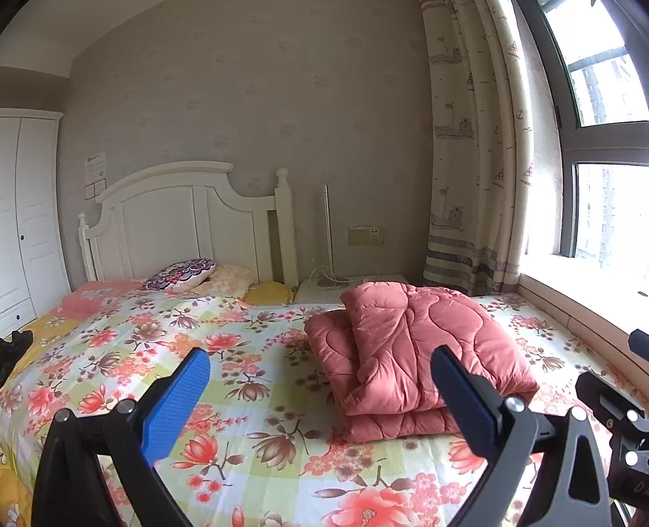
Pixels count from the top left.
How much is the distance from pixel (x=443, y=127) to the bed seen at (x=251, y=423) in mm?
around 1189 mm
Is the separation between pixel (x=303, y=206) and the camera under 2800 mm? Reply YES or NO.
YES
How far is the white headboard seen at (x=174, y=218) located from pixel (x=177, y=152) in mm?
around 379 mm
